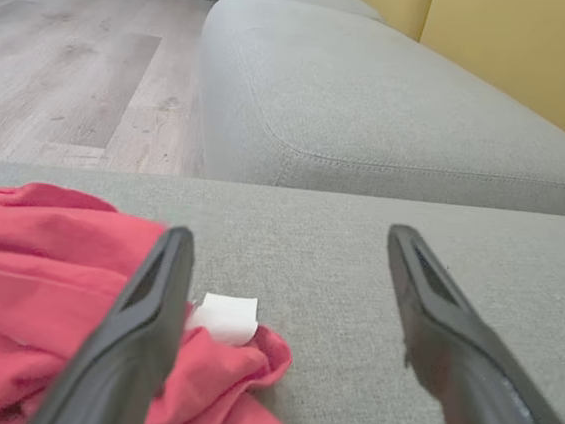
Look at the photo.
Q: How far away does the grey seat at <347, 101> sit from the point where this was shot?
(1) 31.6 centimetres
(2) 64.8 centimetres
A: (2) 64.8 centimetres
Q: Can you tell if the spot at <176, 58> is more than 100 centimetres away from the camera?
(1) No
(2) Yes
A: (2) Yes
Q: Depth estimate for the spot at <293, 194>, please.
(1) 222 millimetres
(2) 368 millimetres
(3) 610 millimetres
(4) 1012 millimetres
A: (2) 368 millimetres
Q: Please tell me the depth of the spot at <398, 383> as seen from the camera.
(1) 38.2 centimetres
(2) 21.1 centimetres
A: (2) 21.1 centimetres
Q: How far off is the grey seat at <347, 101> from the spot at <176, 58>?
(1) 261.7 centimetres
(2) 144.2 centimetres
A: (2) 144.2 centimetres
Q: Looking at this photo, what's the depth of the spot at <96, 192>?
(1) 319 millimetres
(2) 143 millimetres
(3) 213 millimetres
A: (1) 319 millimetres
